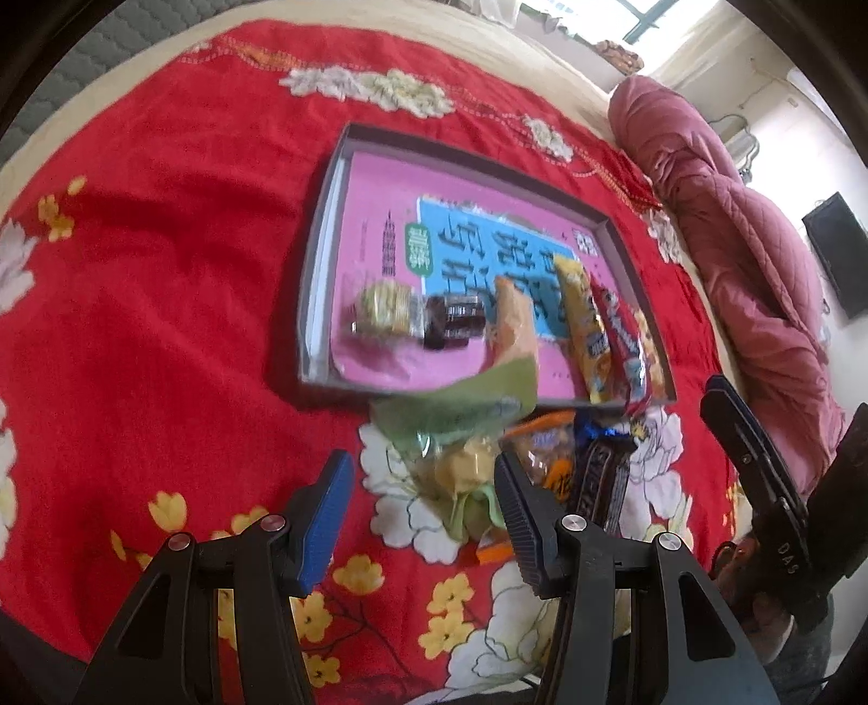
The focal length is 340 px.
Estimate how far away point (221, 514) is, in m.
0.12
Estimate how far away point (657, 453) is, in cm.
24.6
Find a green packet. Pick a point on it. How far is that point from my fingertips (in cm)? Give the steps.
Where the fingertips would meet: at (426, 458), depth ≈ 13.1 cm
Green packet: at (486, 402), depth ≈ 15.6 cm
Forward = object depth - fingertip depth = 15.6 - 13.1 = 2.5 cm
Right of the fingertips ≈ 2.8 cm
Down from the fingertips ≈ -2.0 cm
Distance = √(forward² + right² + down²) = √(2.5² + 2.8² + (-2.0)²) = 4.3 cm
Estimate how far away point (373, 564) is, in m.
0.14
